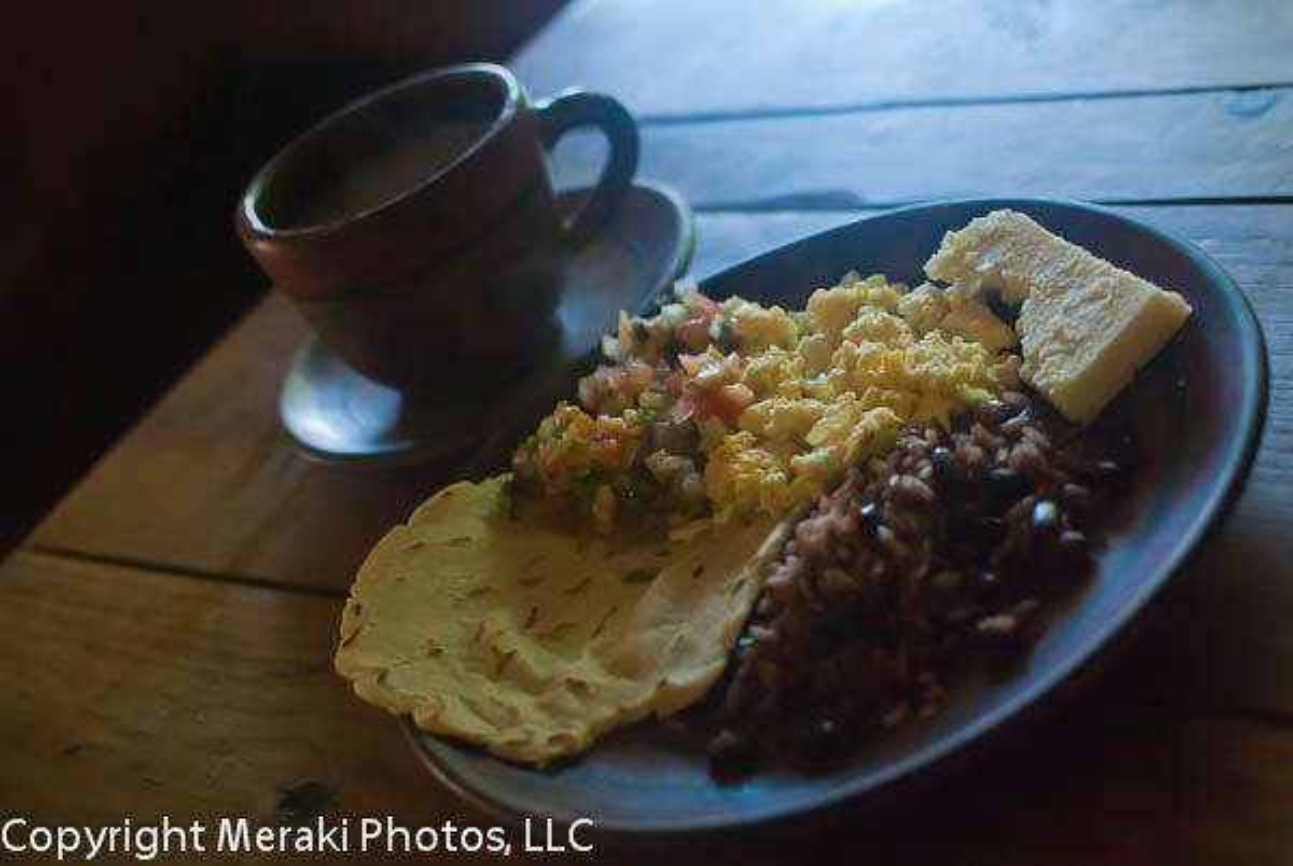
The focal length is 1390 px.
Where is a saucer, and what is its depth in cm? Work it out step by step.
Pixel: (460, 427)
Edge pixels: (304, 453), (692, 233)
Span in the image = √((692 − 304)² + (453 − 233)²) = 446 px
True span ≈ 16.6 cm
Distance from the camera = focal length × true span ÷ span in the image = 1390 × 16.6 ÷ 446 = 51.7 cm
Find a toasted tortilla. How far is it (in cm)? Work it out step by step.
Pixel: (544, 623)
Edge pixels: (341, 636), (746, 610)
Span in the image = √((746 − 341)² + (636 − 610)²) = 406 px
True span ≈ 11.3 cm
Distance from the camera = focal length × true span ÷ span in the image = 1390 × 11.3 ÷ 406 = 38.7 cm
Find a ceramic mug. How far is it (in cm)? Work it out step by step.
Pixel: (434, 222)
Edge pixels: (279, 287), (636, 136)
Span in the image = √((636 − 279)² + (287 − 136)²) = 388 px
True span ≈ 13.5 cm
Distance from the camera = focal length × true span ÷ span in the image = 1390 × 13.5 ÷ 388 = 48.4 cm
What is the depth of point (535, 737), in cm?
35.5
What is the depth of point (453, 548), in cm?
41.6
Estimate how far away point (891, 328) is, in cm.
41.7
